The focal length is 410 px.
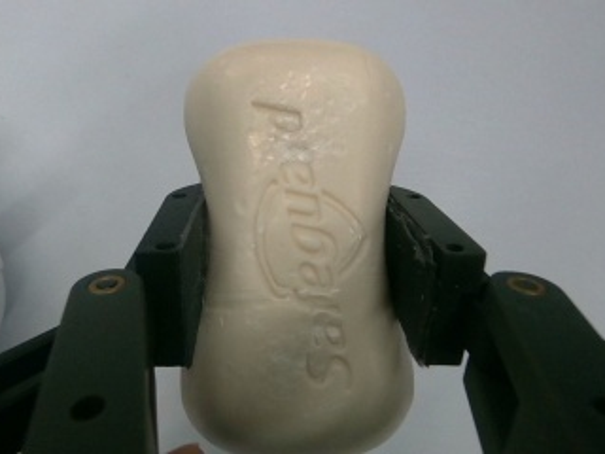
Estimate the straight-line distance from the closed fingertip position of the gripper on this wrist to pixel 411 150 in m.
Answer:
0.127

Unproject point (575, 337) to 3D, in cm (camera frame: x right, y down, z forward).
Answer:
(4.1, 1.7, 6.5)

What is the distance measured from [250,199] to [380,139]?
0.033 metres

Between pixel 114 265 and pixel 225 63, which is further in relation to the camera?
pixel 114 265

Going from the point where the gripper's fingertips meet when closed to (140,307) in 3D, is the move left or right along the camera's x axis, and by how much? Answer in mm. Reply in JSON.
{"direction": "left", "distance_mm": 23}

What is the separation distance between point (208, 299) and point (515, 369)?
0.201ft

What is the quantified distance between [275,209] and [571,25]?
24.6cm

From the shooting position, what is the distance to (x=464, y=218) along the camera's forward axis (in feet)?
0.691

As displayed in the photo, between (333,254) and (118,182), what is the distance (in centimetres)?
13.9

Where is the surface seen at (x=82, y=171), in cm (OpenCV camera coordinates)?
(-10.6, -2.7, 18.8)

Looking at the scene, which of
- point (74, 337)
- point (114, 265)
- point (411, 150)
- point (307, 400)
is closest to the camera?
point (74, 337)

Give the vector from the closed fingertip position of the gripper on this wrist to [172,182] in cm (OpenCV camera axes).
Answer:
(-5.8, -1.7, 8.6)

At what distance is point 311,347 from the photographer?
90 mm

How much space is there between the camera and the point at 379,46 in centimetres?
22.5

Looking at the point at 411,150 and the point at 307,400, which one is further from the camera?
the point at 411,150

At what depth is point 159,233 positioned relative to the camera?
0.266 ft

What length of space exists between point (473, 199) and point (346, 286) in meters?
0.145

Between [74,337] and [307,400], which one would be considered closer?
[74,337]

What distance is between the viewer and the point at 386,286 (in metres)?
0.099

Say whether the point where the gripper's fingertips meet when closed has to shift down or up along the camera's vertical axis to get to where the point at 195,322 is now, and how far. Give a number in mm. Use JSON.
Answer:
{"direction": "down", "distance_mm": 25}

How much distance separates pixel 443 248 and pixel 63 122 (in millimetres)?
191

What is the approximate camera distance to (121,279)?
7.4 cm

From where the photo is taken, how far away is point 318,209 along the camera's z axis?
0.302 feet

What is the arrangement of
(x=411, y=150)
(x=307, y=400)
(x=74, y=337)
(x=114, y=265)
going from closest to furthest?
(x=74, y=337) < (x=307, y=400) < (x=114, y=265) < (x=411, y=150)

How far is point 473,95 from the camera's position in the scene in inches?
8.93

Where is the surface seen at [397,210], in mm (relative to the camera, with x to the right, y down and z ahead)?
(22, -4, 100)

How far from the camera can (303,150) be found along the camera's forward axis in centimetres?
9.1
